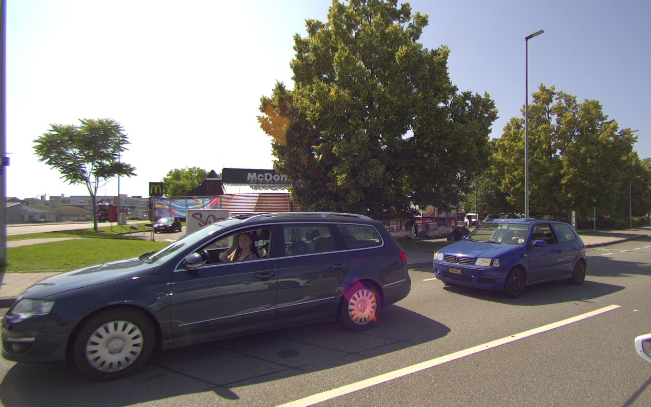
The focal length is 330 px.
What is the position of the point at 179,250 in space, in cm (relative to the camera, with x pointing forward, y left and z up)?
(344, 153, -44)

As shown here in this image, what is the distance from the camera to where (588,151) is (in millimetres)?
25579

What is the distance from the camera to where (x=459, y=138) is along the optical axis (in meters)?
12.4

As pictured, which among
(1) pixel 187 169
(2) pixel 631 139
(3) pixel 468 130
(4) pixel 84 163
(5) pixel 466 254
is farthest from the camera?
(1) pixel 187 169

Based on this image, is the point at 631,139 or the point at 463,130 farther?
the point at 631,139

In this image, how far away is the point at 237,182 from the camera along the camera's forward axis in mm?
27537

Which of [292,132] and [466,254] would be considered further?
[292,132]

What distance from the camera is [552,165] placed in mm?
24666

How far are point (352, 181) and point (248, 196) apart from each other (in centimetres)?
1265

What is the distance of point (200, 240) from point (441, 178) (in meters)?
11.9

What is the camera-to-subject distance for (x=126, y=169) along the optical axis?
2908 centimetres

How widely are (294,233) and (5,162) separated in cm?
755

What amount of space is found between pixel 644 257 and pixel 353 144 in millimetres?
10298

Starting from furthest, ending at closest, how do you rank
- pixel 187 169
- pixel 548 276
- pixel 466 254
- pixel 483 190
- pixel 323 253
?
pixel 187 169 → pixel 483 190 → pixel 548 276 → pixel 466 254 → pixel 323 253

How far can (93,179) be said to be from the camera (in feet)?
90.4

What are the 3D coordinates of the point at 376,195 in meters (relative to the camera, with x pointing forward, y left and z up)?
(13.80, -2.03, 0.41)

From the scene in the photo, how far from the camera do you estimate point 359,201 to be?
44.9 ft

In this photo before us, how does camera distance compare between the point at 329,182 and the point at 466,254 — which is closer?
the point at 466,254

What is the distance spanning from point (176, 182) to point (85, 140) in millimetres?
36792

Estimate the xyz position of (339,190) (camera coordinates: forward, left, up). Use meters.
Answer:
(13.20, -0.44, 0.57)

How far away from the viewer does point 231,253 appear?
4.73 m

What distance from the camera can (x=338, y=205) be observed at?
1388 cm

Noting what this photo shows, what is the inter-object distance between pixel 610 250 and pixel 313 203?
1256cm
